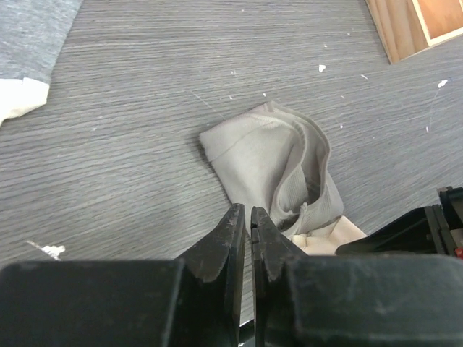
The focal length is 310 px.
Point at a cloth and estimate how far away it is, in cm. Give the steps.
Position in the image: (268, 148)
Edges: (251, 111), (303, 233)
Size in pixels = √((303 - 251)² + (233 - 111)²) = 133 px
Real size ≈ 11.3 cm
Distance = focal length × real size / size in pixels = 310 × 11.3 / 133 = 26.3 cm
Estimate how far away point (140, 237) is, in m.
0.21
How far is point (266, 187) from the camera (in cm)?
25.6
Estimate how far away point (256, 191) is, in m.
0.25
